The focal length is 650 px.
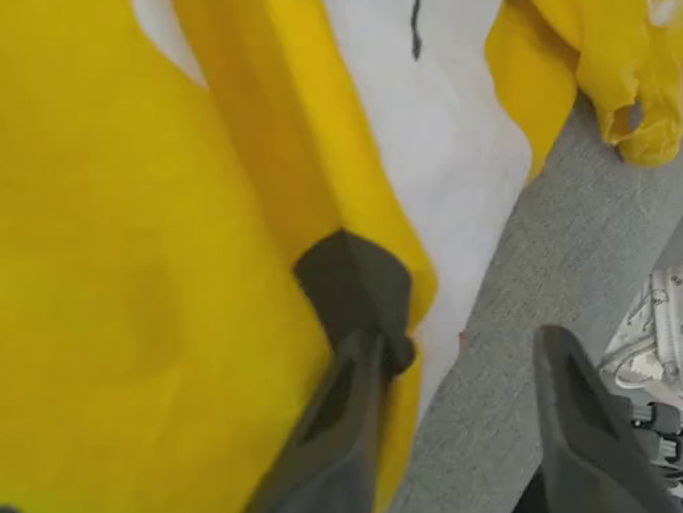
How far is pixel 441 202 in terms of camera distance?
14.4cm

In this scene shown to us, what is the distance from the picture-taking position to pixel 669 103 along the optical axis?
20.4 cm

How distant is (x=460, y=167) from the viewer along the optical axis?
149 mm

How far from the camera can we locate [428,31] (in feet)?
0.497

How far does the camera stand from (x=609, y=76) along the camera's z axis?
192mm

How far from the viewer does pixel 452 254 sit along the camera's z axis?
144 mm

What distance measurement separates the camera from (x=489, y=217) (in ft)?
0.505
